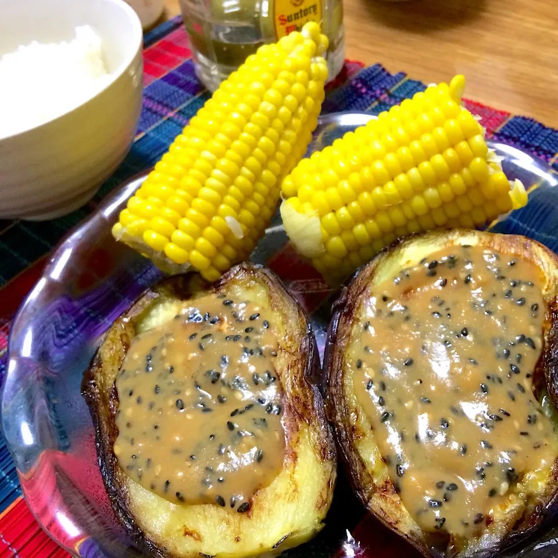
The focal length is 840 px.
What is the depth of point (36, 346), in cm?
32.0
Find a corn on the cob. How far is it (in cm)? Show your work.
Pixel: (231, 162)
Endpoints: (156, 263), (322, 35)
Size in pixels = sqrt((322 - 156)^2 + (263 - 35)^2) = 282 px
True size: about 10.8 cm
Depth = focal length * true size / size in pixels = 840 * 10.8 / 282 = 32.2 cm
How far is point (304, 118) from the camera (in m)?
0.337
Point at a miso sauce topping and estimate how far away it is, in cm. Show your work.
Pixel: (203, 406)
Endpoints: (189, 502), (219, 294)
Size in pixels = sqrt((219 - 189)^2 + (502 - 294)^2) = 210 px
True size: about 7.0 cm
Depth = focal length * true size / size in pixels = 840 * 7.0 / 210 = 28.0 cm
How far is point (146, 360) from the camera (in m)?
0.297
